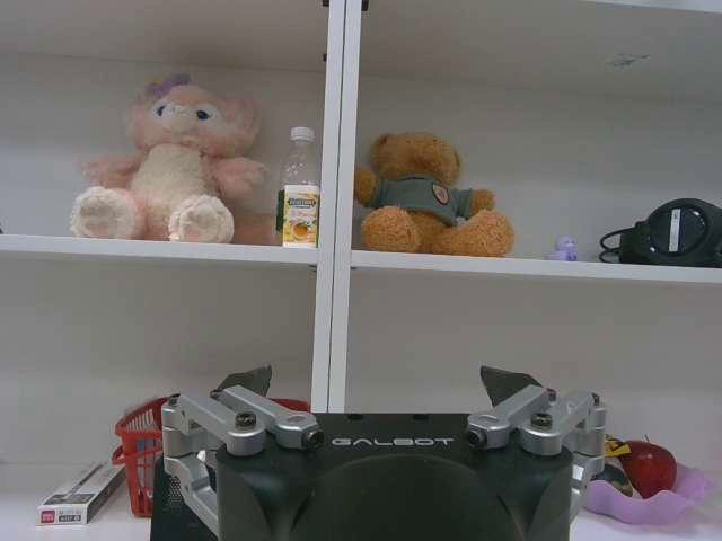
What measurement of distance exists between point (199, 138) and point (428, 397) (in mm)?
548

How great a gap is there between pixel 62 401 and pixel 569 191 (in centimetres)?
92.8

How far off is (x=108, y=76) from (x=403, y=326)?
650mm

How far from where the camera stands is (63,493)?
56.7 centimetres

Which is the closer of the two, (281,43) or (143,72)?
(281,43)

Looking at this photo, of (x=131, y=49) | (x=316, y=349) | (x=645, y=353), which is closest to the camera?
(x=316, y=349)

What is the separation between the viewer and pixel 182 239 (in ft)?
1.729

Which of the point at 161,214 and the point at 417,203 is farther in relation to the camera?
the point at 417,203

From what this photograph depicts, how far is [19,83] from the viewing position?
0.724m

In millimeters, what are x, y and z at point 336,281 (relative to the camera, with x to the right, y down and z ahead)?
(-22, 8, 512)

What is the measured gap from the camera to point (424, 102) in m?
0.767

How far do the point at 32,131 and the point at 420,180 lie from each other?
0.640 metres

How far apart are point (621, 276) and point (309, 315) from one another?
457 millimetres

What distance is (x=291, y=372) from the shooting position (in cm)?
74.1

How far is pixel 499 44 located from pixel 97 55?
64.3cm

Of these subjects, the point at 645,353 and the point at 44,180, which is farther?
the point at 645,353

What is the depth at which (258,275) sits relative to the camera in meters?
0.741

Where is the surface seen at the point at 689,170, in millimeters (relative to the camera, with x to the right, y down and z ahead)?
(607, -188, 798)

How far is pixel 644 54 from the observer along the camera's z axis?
656 mm

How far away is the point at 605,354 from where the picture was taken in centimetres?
77.8

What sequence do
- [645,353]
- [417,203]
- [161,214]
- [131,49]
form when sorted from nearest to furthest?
[161,214] < [417,203] < [131,49] < [645,353]

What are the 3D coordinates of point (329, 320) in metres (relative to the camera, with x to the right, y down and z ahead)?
(-0.030, 0.054, 0.510)

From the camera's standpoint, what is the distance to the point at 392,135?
714 millimetres
